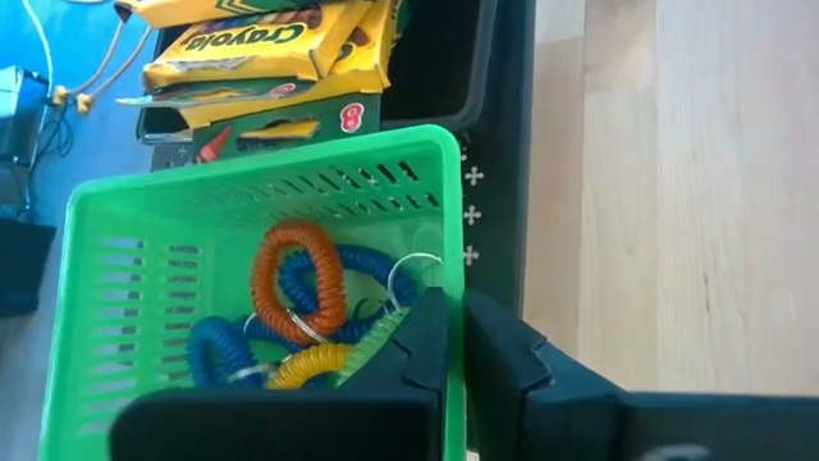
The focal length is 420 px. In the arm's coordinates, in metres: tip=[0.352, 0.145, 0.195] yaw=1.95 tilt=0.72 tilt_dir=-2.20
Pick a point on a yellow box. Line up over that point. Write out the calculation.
Yellow box: pixel (283, 44)
Going straight down, the gripper lands at: (551, 325)
Offset right in the picture ≈ -0.042 m
Offset up in the picture ≈ 0.076 m
Picture right, in the arm's axes = (cos(yaw), sin(yaw)) = (cos(1.95), sin(1.95)) = (-0.370, 0.929)
Picture up, in the arm's axes = (-sin(yaw), cos(yaw)) = (-0.929, -0.370)
Move = offset right × picture right + offset up × picture up = -0.042 × (-0.370, 0.929) + 0.076 × (-0.929, -0.370) = (-0.055, -0.067) m
New position = tip + move = (0.352, 0.145) + (-0.055, -0.067) = (0.297, 0.078) m
Length of the move = √((-0.055)² + (-0.067)²) = 0.087 m
Lined up before the move (within 0.02 m)? 0.087 ≥ 0.02, so no
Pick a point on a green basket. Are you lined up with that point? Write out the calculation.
Green basket: pixel (166, 228)
Going straight down, the gripper lands at: (551, 325)
Offset right in the picture ≈ -0.111 m
Offset up in the picture ≈ 0.031 m
Picture right, in the arm's axes = (cos(yaw), sin(yaw)) = (cos(1.95), sin(1.95)) = (-0.370, 0.929)
Picture up, in the arm's axes = (-sin(yaw), cos(yaw)) = (-0.929, -0.370)
Move = offset right × picture right + offset up × picture up = -0.111 × (-0.370, 0.929) + 0.031 × (-0.929, -0.370) = (0.012, -0.115) m
New position = tip + move = (0.352, 0.145) + (0.012, -0.115) = (0.364, 0.030) m
Length of the move = √(0.012² + (-0.115)²) = 0.116 m
Lined up (within 0.02 m)? 0.116 ≥ 0.02, so no
